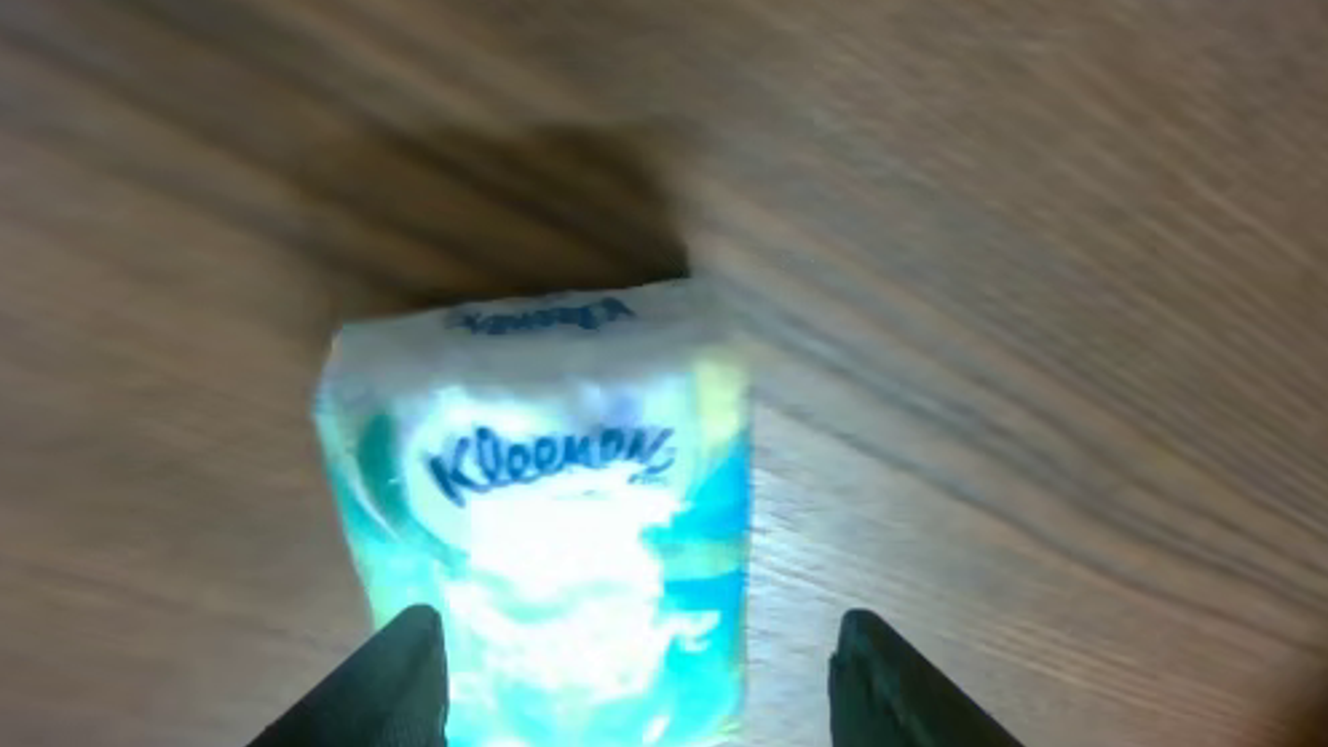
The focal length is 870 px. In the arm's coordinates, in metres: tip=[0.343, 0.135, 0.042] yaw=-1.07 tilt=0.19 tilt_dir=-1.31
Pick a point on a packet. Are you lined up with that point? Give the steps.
Packet: at (531, 421)
Where the gripper would land: (610, 557)
Gap right in the picture ~ -0.009 m
Gap up in the picture ~ 0.020 m
Picture right, in the arm's axes = (cos(yaw), sin(yaw)) = (cos(-1.07), sin(-1.07)) = (0.480, -0.877)
Picture up, in the arm's axes = (-sin(yaw), cos(yaw)) = (0.877, 0.480)
Move = gap right * picture right + gap up * picture up = -0.009 * (0.480, -0.877) + 0.020 * (0.877, 0.480) = (0.013, 0.017) m
Target = tip + move = (0.343, 0.135) + (0.013, 0.017) = (0.356, 0.152) m
Length of the move = sqrt(0.013**2 + 0.017**2) = 0.021 m
Lined up (within 0.02 m)? 0.021 >= 0.02, so no
